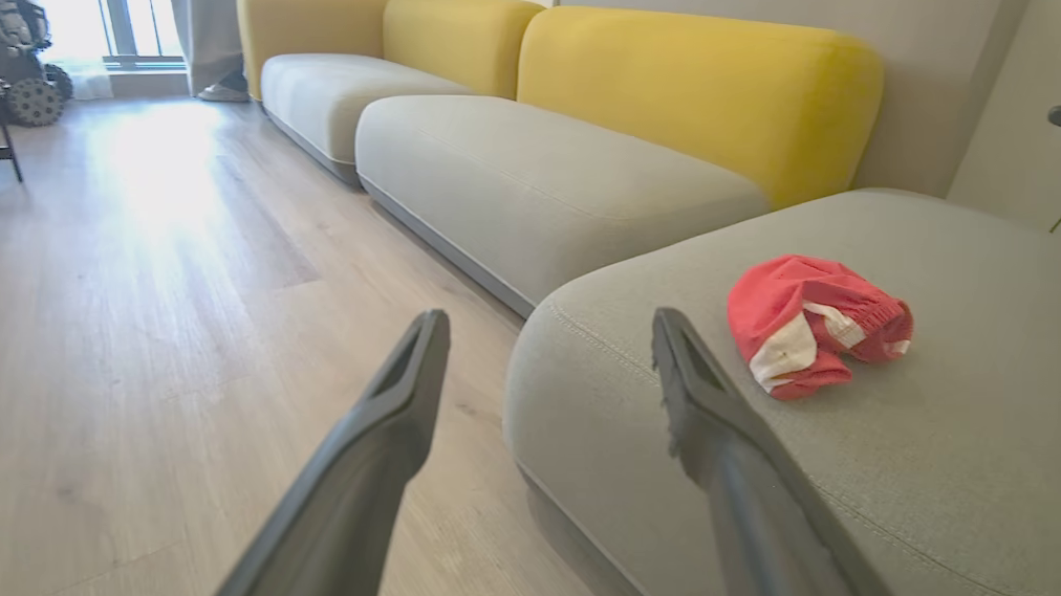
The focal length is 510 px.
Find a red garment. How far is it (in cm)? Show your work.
Location: (812, 313)
Edges: (740, 348), (883, 291)
Size in the image = √((883 − 740)² + (348 − 291)²) = 154 px
True size ≈ 12.9 cm
Depth = focal length × true size ÷ size in the image = 510 × 12.9 ÷ 154 = 42.7 cm
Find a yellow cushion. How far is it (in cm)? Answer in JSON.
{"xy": [751, 93], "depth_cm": 115.9}
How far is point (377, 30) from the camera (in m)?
2.438
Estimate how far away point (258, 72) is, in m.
2.326
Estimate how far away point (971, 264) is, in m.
0.745
